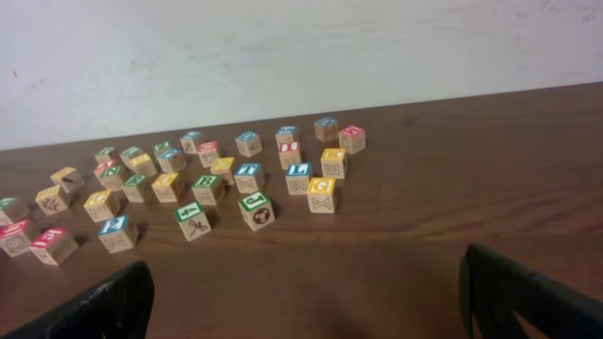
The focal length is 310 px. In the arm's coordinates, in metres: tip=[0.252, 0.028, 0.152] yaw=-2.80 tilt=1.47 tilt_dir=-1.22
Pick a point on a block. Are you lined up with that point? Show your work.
Block: pixel (254, 203)
Going straight down, the gripper lands: below the image
Error right in the image ≈ -0.070 m
Error up in the image ≈ 0.215 m
Image right, in the arm's axes = (cos(yaw), sin(yaw)) = (cos(-2.80), sin(-2.80)) = (-0.942, -0.335)
Image up, in the arm's axes = (-sin(yaw), cos(yaw)) = (0.335, -0.942)
Move = error right · image right + error up · image up = -0.070 · (-0.942, -0.335) + 0.215 · (0.335, -0.942) = (0.138, -0.179) m
Goal = tip + move = (0.252, 0.028) + (0.138, -0.179) = (0.390, -0.151) m
Length of the move = √(0.138² + (-0.179)²) = 0.226 m
Lined up (within 0.02 m)? 0.226 ≥ 0.02, so no
